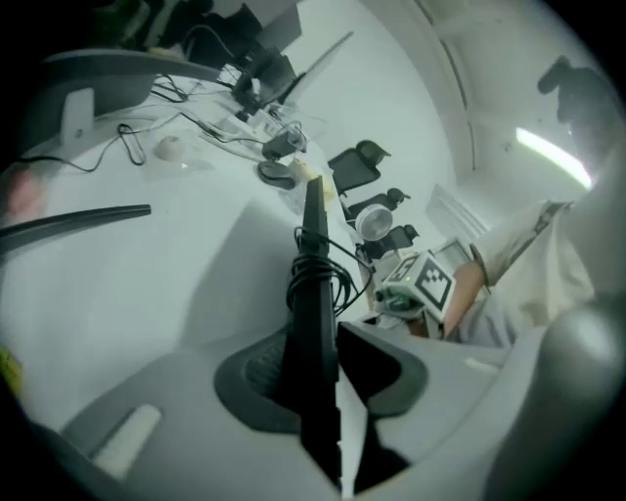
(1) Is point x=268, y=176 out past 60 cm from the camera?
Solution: No.
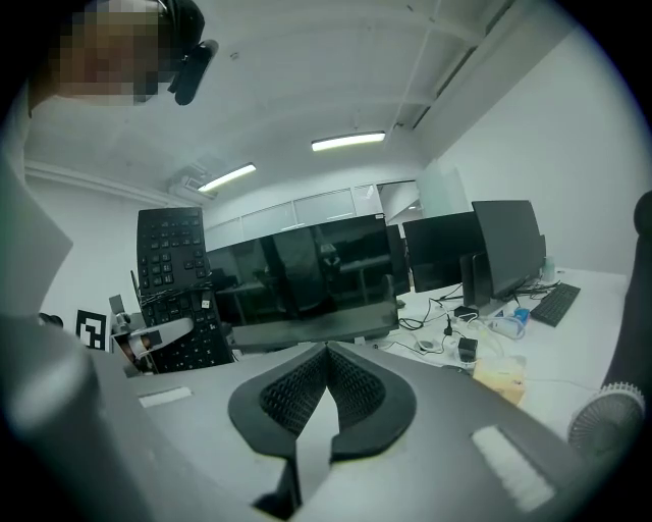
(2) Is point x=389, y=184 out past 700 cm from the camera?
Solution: No.
